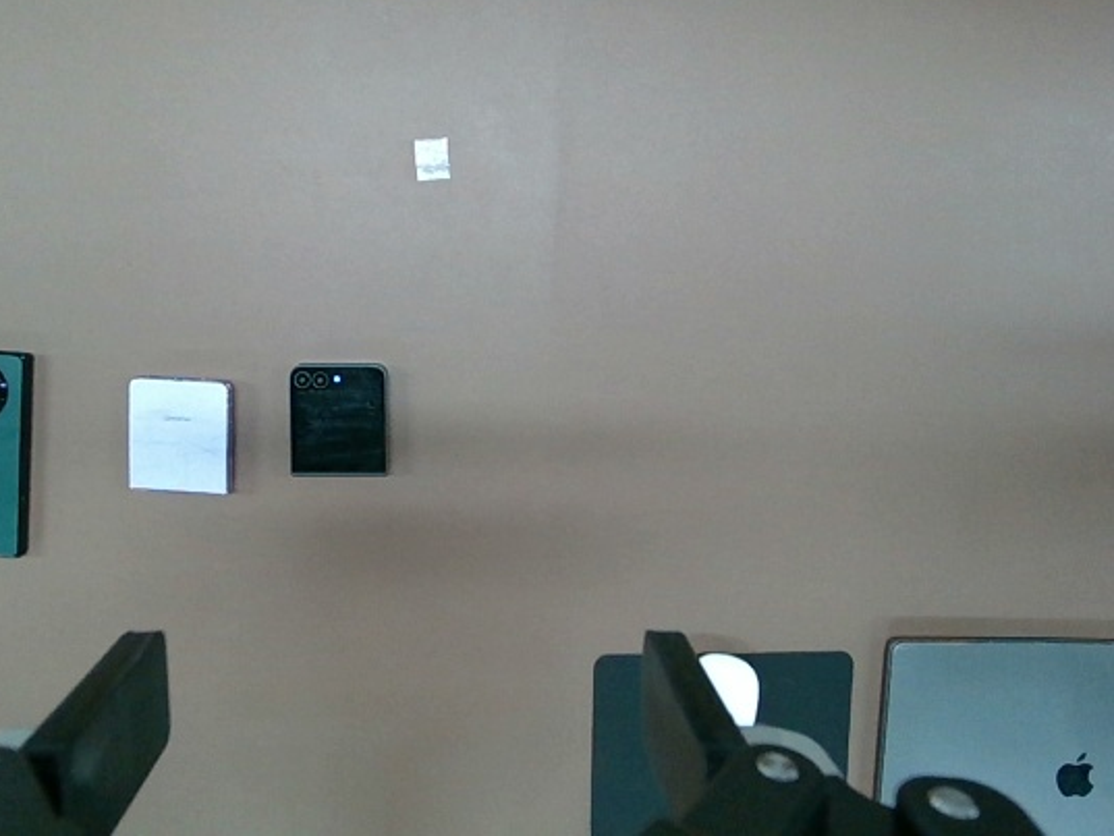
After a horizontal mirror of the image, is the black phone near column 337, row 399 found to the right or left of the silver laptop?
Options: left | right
right
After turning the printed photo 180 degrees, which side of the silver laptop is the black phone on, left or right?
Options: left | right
right
